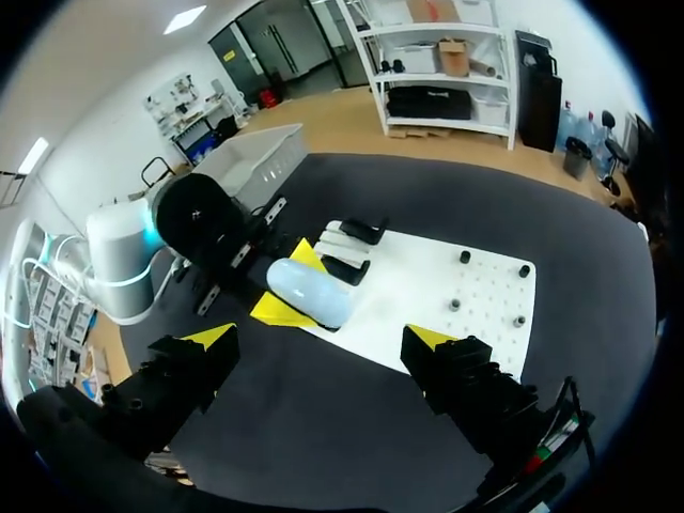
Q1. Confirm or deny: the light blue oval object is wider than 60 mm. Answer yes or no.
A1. no

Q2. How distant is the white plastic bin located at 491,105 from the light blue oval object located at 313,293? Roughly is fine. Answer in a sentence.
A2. The actual distance between the light blue oval object located at 313,293 and the white plastic bin located at 491,105 is close to 1923 mm.

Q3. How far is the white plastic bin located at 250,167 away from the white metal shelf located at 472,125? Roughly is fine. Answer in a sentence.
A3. The vector from the white plastic bin located at 250,167 to the white metal shelf located at 472,125 has a length of 1728 mm.

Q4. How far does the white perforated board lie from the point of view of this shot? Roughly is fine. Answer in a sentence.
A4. The z-distance from the camera to the white perforated board is 215 mm.

